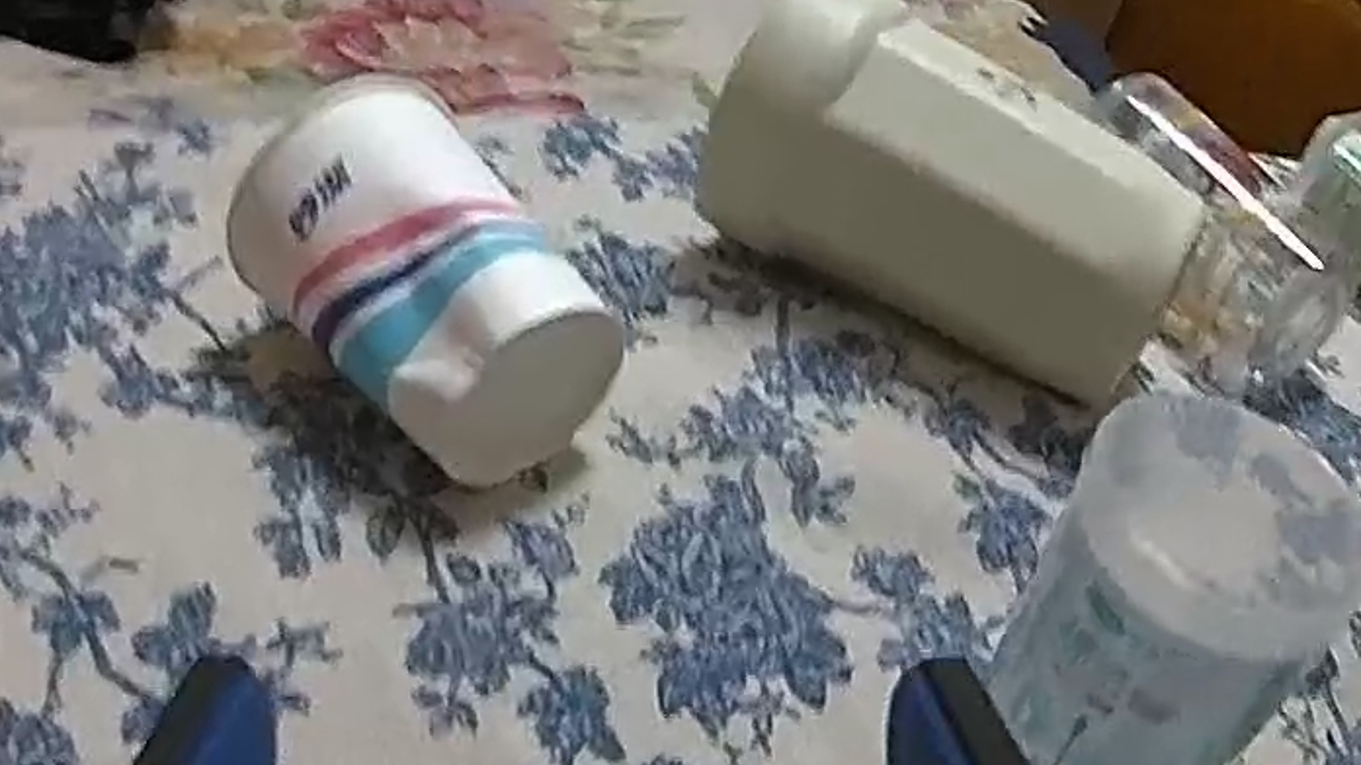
Question: Facing the lens head-on, would the cream jug be off to your right or left?
Answer: left

Question: From the viewpoint of someone standing in front of the camera but facing toward the lens, on which side, right or left, does the white striped cup sit relative to the cream jug?
Answer: right

Question: Does a rightward nudge carry the white striped cup away from the centre or toward the centre of the image?
Answer: toward the centre

